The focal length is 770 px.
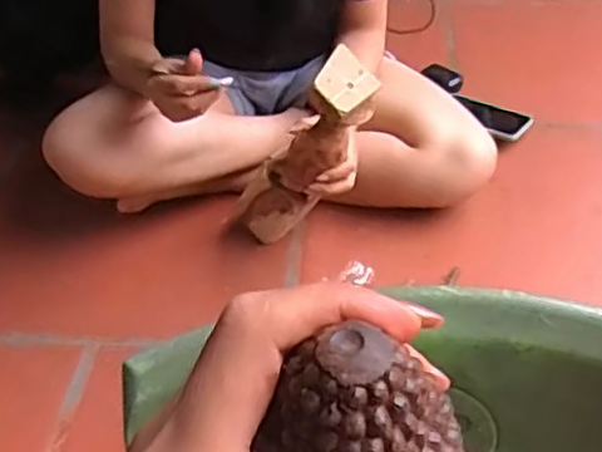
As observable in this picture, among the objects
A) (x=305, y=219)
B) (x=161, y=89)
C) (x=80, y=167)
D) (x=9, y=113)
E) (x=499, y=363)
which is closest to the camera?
(x=499, y=363)

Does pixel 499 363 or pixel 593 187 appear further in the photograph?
pixel 593 187

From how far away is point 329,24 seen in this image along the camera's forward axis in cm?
112.5

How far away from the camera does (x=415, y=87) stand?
111.8 cm

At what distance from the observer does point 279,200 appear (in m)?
1.021

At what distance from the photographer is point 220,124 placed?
42.24 inches

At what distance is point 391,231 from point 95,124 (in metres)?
0.433

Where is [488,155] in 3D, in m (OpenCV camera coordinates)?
(0.257, -0.097, 1.062)

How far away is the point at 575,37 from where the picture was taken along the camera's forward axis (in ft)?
4.873

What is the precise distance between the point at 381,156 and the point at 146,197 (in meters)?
0.340

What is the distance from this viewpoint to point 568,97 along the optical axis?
4.592ft

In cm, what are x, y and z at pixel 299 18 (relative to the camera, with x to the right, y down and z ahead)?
(-0.3, -29.0, 108.0)

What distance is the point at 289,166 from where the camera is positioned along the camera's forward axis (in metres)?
0.994

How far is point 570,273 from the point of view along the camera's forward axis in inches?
40.50

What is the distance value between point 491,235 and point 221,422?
966 millimetres

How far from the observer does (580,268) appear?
102.9 cm

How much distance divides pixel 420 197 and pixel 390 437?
0.936 metres

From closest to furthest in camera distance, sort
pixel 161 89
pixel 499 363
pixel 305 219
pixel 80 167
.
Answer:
pixel 499 363, pixel 161 89, pixel 80 167, pixel 305 219

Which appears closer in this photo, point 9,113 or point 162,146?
point 162,146

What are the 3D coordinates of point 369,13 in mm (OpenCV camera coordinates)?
(101, -313, 1140)

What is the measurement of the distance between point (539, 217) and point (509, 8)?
64.0 cm

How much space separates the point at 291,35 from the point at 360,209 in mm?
265

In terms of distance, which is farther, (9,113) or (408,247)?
(9,113)
